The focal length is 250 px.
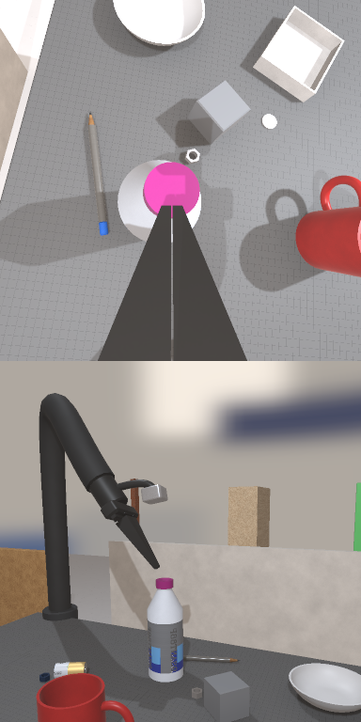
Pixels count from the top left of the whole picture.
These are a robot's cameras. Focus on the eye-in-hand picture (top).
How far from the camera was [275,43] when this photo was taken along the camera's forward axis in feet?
1.238

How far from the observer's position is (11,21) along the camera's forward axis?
1.003 m

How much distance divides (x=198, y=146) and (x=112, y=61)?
0.157m

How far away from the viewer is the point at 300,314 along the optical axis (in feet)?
1.010

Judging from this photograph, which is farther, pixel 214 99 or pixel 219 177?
pixel 219 177

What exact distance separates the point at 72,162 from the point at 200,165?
155 mm

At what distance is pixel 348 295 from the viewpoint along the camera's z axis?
32.5cm

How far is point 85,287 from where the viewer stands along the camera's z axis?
0.265 metres

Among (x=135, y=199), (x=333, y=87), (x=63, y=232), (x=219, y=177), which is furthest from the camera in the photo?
(x=333, y=87)

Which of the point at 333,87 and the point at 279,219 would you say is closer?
the point at 279,219

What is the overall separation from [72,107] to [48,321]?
23.9cm

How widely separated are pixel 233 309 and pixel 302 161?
0.694 feet

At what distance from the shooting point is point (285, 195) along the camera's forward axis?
33.5cm

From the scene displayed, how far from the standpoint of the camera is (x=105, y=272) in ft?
0.894

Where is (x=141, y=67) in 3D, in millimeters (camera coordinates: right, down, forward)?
(-52, -150, 330)

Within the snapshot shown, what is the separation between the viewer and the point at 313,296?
0.316 metres

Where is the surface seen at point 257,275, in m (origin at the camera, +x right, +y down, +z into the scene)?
(0.091, 0.114, 0.306)
